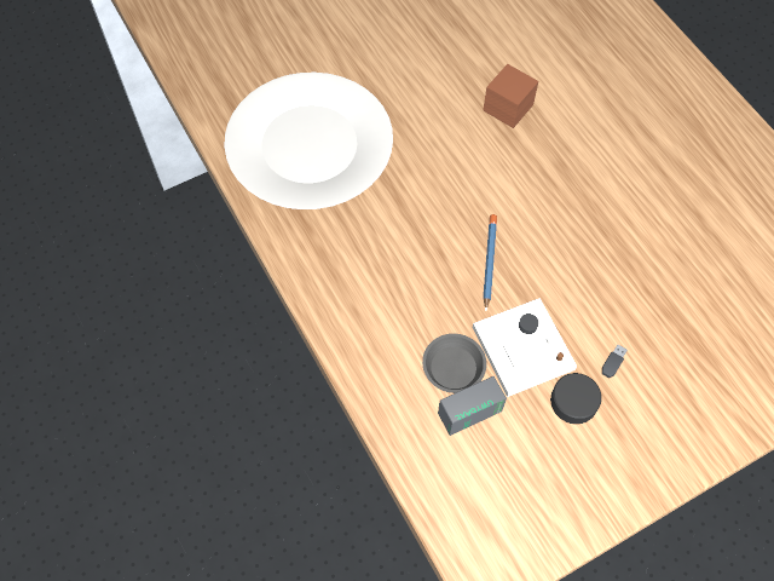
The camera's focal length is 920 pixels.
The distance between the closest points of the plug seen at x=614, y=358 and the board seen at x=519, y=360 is 2.8 cm.
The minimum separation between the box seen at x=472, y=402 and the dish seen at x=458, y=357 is 0.4 cm.
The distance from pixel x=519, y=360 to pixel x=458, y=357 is 6.5 cm.
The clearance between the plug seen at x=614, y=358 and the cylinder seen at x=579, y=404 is 1.9 cm.
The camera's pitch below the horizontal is 63 deg.
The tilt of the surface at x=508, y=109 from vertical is 0 deg.
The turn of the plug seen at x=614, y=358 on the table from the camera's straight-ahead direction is 33 deg.
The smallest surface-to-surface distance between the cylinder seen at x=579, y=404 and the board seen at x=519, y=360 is 0.7 cm.
